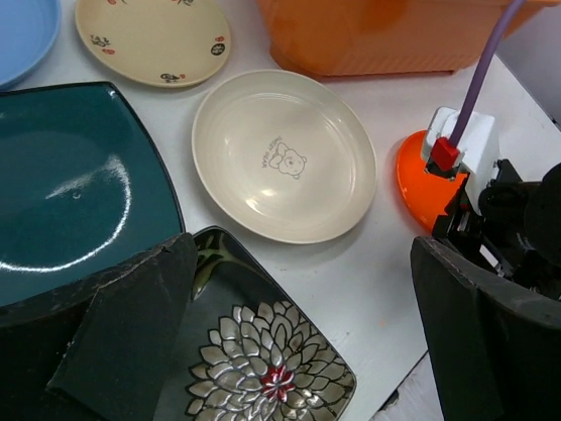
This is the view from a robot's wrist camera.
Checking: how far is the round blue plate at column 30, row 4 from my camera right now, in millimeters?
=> 379 mm
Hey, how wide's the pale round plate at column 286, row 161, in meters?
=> 0.197 m
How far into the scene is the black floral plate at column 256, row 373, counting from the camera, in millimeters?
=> 325 mm
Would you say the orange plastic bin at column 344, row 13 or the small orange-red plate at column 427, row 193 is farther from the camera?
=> The small orange-red plate
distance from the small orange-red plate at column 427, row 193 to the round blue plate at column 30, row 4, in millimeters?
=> 462 mm
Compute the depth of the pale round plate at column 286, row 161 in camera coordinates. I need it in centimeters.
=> 42.5 cm
